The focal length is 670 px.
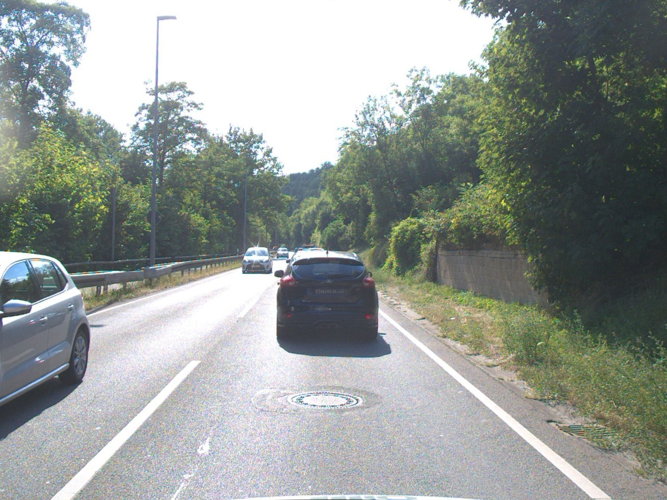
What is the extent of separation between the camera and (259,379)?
26.2 ft

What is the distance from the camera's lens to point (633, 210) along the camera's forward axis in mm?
12564

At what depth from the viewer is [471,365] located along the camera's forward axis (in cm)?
902

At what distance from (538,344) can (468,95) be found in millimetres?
6815

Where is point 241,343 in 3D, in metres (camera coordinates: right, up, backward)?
(-1.49, -1.44, -10.83)

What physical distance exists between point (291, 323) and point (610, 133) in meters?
6.08

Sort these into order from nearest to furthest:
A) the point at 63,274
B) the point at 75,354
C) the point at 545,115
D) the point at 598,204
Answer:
the point at 75,354, the point at 63,274, the point at 598,204, the point at 545,115

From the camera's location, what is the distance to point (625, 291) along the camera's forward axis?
36.7 feet

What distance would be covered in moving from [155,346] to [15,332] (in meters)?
3.68

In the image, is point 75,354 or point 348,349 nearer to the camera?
point 75,354

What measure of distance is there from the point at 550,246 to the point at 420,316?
14.1 ft

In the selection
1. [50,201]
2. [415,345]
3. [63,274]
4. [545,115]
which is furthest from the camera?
[50,201]

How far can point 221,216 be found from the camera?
247ft

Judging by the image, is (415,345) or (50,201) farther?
(50,201)

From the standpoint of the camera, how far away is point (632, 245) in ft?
35.4

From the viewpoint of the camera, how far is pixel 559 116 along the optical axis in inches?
450

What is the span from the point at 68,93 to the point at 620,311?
116 feet

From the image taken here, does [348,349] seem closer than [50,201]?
Yes

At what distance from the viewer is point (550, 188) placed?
12306 millimetres

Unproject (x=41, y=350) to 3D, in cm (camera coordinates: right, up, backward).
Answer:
(-302, -99, -696)

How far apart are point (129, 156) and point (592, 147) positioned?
152 ft

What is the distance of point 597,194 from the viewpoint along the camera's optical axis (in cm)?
1165

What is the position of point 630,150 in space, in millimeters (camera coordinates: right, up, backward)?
(4938, 1580, -11232)
